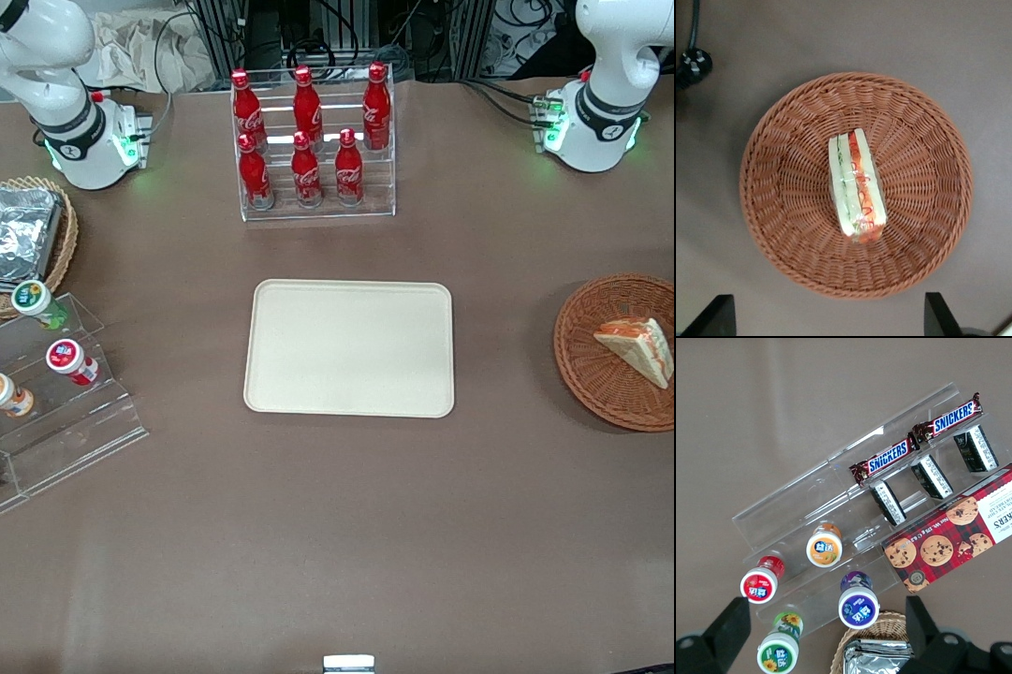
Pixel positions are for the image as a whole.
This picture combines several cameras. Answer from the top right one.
[request] What's the camera's distance to the sandwich at (x=855, y=186)? Use a full sentence.
[reply] From where the picture was taken, the sandwich at (x=855, y=186) is about 0.364 m away.
[request] How wide does the basket at (x=929, y=161) measure? Use a full sentence.
[reply] The basket at (x=929, y=161) measures 0.291 m across.
[request] Calculate the distance from the sandwich at (x=855, y=186) to the basket at (x=929, y=161). Use a full sentence.
[reply] Taking depth into account, the sandwich at (x=855, y=186) and the basket at (x=929, y=161) are 0.128 m apart.
